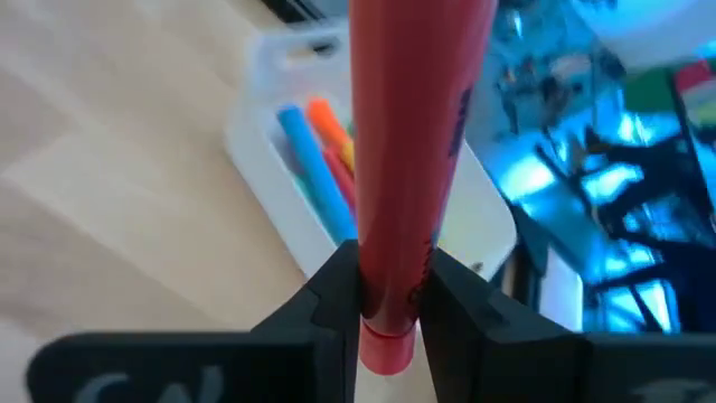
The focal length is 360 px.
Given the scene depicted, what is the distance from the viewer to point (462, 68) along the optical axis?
0.05m

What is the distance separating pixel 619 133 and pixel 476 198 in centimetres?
247.5

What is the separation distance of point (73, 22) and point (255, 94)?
0.14 meters

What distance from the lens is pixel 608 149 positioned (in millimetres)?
2158

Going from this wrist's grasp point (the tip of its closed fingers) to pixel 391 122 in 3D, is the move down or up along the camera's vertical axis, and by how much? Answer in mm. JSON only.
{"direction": "up", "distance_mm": 30}

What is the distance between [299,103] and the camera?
11.70 inches

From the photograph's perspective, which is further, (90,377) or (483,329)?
(483,329)

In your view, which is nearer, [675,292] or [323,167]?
[323,167]

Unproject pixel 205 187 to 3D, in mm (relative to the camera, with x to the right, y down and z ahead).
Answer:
(-99, -8, 236)

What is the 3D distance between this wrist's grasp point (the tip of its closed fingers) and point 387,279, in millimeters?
28

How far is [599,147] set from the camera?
86.99 inches

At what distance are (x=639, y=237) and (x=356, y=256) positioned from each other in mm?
2329

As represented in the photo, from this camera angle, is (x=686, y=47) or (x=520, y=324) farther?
(x=686, y=47)

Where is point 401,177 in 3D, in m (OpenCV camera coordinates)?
(0.007, -0.004, 0.063)

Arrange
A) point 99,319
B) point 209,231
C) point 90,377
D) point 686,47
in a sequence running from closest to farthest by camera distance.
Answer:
point 90,377, point 99,319, point 209,231, point 686,47

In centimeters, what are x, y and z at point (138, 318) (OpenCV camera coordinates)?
(-11.6, 6.2, 19.0)

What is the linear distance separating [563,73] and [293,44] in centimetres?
266.6

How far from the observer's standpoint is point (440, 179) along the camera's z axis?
64 mm

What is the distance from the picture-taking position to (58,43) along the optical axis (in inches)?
8.62

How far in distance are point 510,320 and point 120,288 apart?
7.89 inches

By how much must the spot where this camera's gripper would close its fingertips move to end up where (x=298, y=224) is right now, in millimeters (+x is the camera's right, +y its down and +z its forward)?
(-47, -4, 113)

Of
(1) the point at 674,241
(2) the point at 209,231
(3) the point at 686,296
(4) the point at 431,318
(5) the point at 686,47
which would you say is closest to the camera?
(4) the point at 431,318

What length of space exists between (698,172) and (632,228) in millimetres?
386

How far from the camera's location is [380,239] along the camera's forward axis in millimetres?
74

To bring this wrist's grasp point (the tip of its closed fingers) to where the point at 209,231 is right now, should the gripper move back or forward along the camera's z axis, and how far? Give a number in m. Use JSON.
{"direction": "forward", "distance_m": 0.119}

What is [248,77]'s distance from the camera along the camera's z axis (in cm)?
19.7

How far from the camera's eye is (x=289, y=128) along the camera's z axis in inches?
9.76
